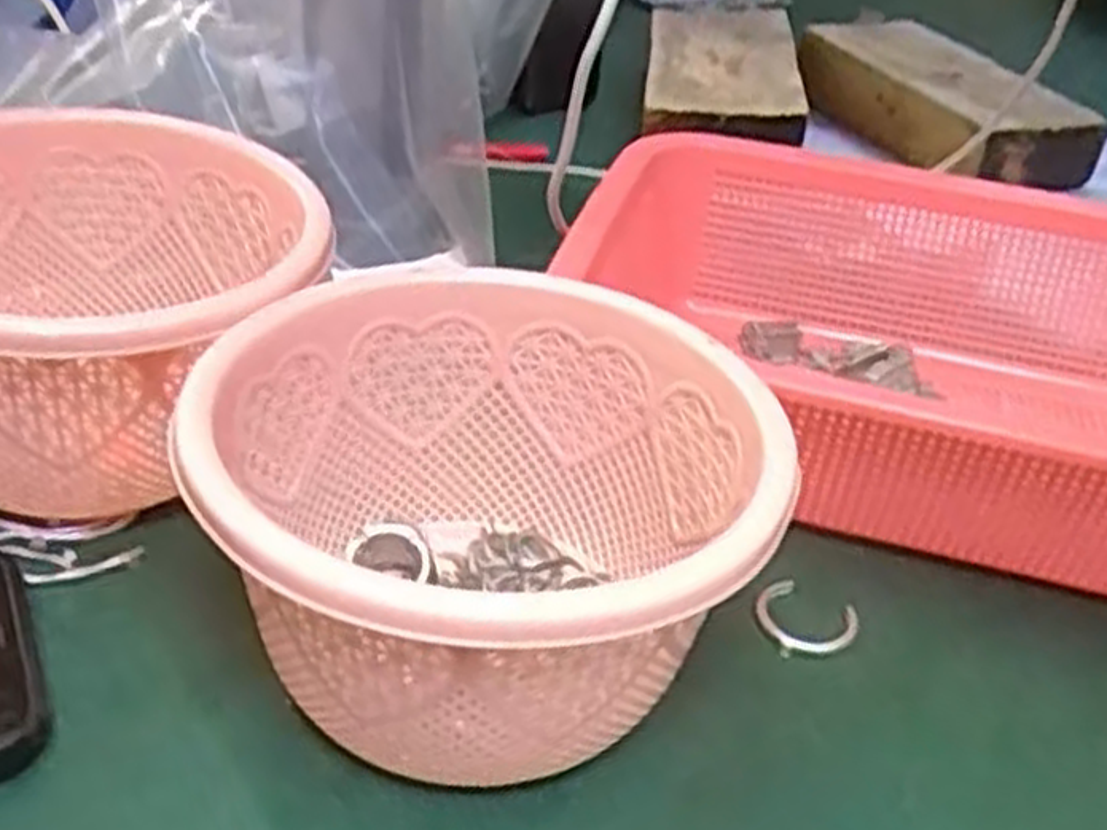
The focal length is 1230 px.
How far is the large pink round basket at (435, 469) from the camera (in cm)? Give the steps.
Edge pixels: (171, 473), (800, 473)
Physical size ≈ 16.7 cm
Size in pixels = 800 − 171 = 629 px
Distance = focal length × physical size / size in pixels = 1230 × 16.7 / 629 = 32.7 cm
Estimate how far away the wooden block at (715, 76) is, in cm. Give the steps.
Edge pixels: (641, 102), (808, 102)
Physical size ≈ 10.0 cm
Size in pixels = 808 − 641 = 167 px
Distance = focal length × physical size / size in pixels = 1230 × 10.0 / 167 = 73.7 cm
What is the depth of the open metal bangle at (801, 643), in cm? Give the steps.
Edge pixels: (755, 618), (859, 618)
Physical size ≈ 3.2 cm
Size in pixels = 859 − 755 = 104 px
Distance = focal length × physical size / size in pixels = 1230 × 3.2 / 104 = 37.8 cm
